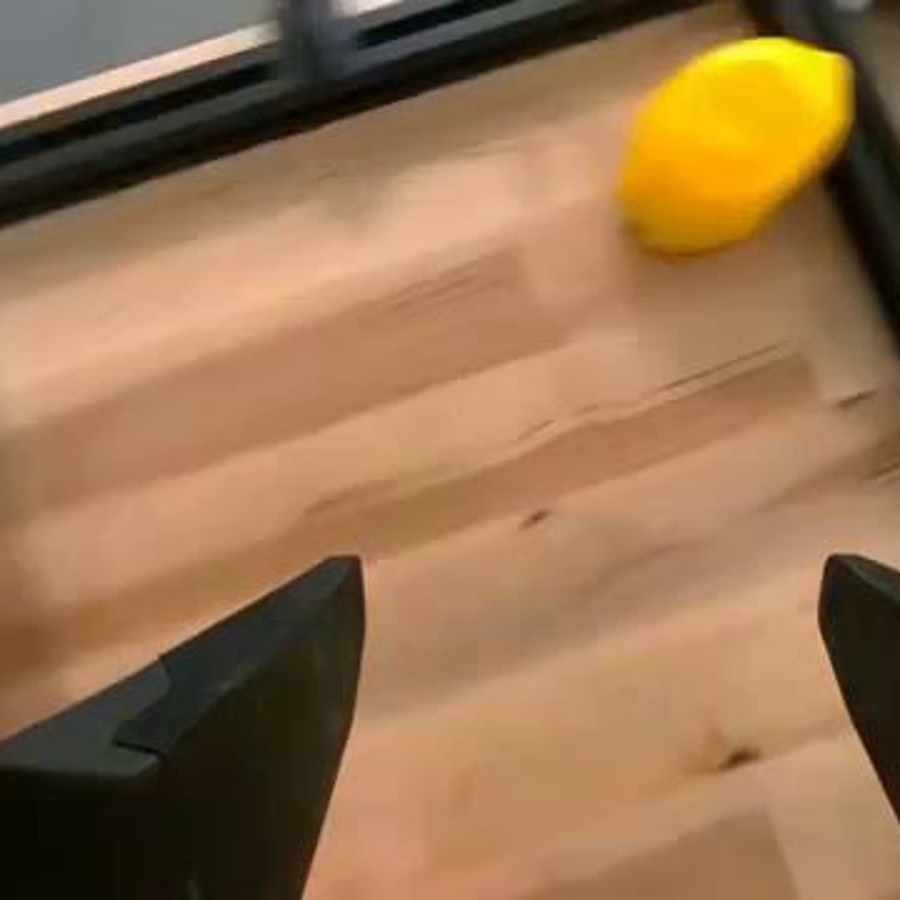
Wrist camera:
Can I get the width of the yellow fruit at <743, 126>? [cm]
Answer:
about 4.6 cm
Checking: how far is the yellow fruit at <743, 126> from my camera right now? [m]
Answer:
about 0.224 m
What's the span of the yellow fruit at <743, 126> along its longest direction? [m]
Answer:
about 0.072 m
